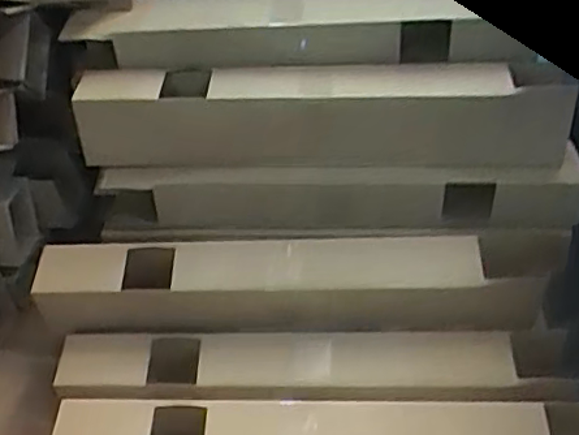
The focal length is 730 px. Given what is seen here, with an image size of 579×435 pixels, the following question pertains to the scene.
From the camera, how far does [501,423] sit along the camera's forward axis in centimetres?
87.6

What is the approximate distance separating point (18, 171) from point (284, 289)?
1.687 feet

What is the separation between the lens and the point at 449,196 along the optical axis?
0.998 meters

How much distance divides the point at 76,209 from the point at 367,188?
1.635 ft

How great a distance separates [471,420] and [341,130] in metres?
0.399

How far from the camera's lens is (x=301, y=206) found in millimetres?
1017

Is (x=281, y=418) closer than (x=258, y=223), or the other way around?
(x=281, y=418)

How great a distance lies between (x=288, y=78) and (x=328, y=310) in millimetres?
319

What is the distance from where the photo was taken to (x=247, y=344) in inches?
39.01

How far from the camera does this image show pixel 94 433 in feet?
2.924

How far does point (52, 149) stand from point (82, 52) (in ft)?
0.516

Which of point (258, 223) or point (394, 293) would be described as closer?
point (394, 293)

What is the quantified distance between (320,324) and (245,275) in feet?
0.400

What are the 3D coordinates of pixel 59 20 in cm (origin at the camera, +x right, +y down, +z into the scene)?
(-34.3, -29.4, 106.8)

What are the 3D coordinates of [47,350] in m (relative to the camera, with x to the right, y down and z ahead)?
(-0.372, 0.205, 1.100)

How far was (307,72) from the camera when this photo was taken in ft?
3.312

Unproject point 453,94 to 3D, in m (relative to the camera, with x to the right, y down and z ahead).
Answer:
(0.212, -0.159, 0.948)

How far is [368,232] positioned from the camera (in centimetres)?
103.2

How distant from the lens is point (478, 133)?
52.24 inches

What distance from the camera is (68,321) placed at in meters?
1.015
